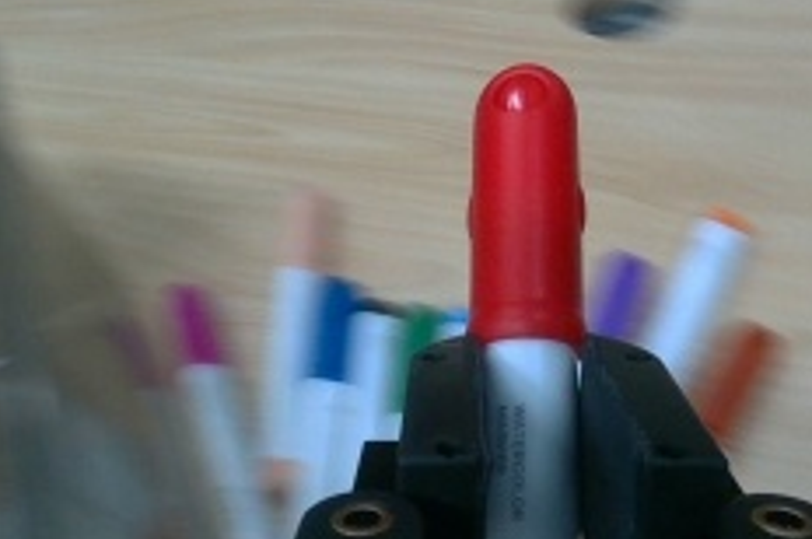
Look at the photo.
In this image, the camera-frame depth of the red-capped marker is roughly 113 millimeters.
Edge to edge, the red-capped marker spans 18 millimeters.
